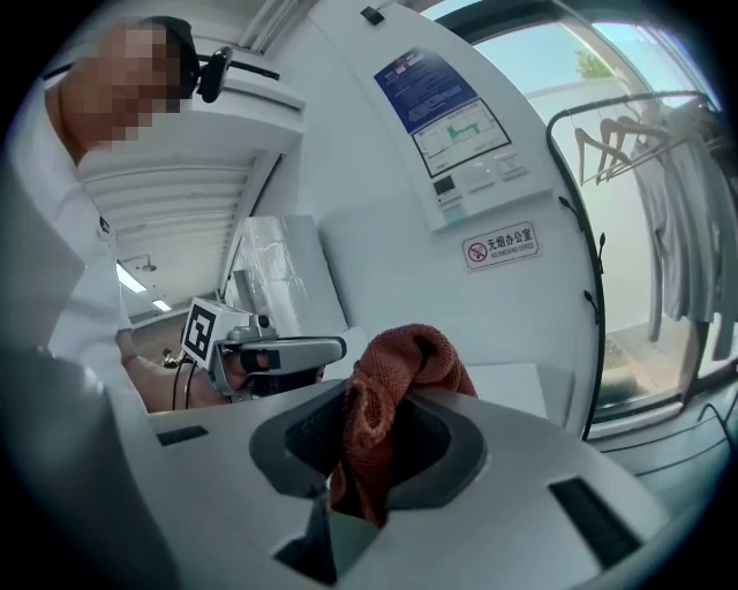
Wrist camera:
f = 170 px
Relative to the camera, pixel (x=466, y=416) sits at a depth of 5.6 cm.
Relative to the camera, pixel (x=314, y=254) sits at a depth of 89.3 cm.
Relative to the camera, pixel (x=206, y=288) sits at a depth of 365.6 cm.
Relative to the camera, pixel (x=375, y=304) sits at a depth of 86.6 cm.
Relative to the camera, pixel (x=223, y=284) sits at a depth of 351.3 cm.
